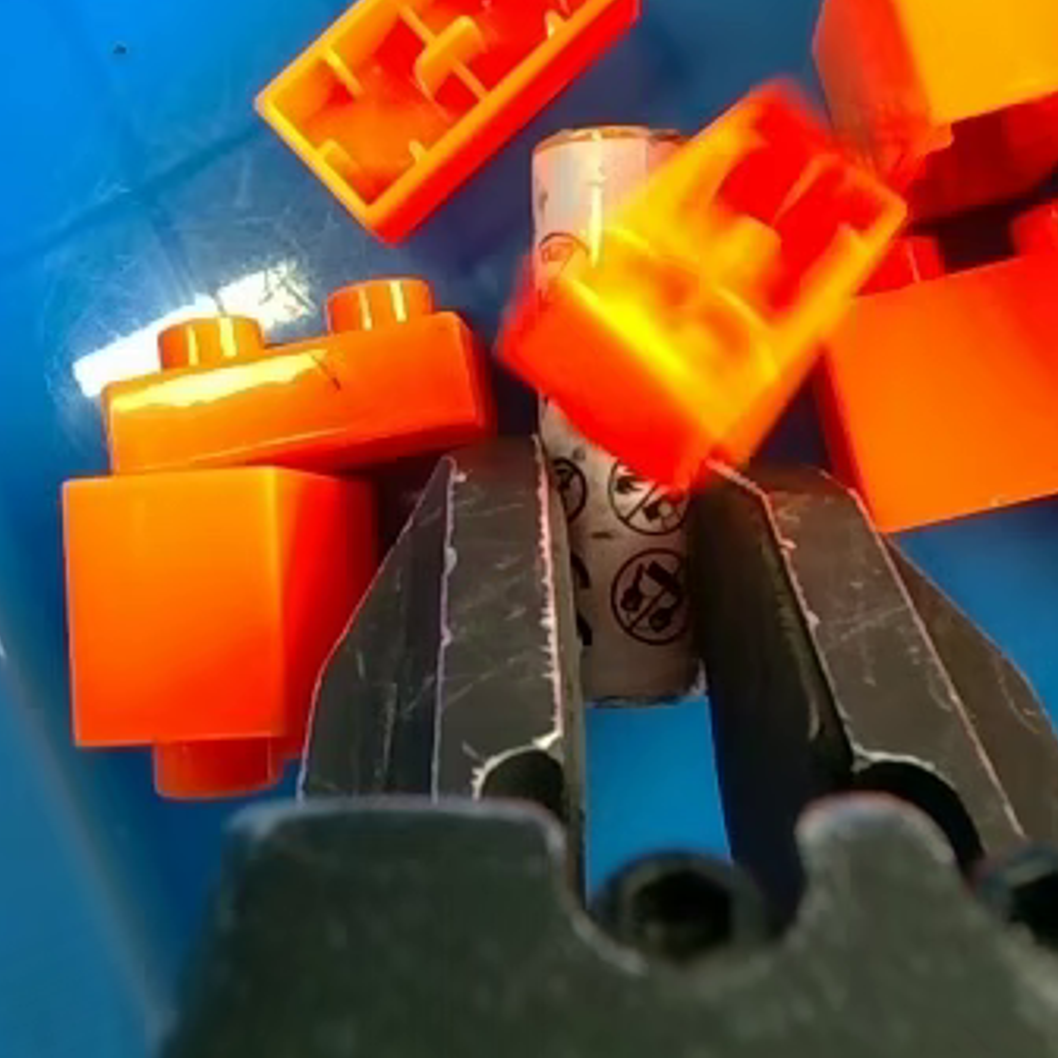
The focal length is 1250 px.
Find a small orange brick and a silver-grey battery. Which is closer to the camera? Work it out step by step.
Small orange brick: pixel (706, 284), depth ≈ 8.1 cm
Silver-grey battery: pixel (628, 549), depth ≈ 10.7 cm
Depths: 8.1 < 10.7
Closer: small orange brick
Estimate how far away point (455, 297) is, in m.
0.113
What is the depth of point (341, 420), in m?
0.098
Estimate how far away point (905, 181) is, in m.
0.092
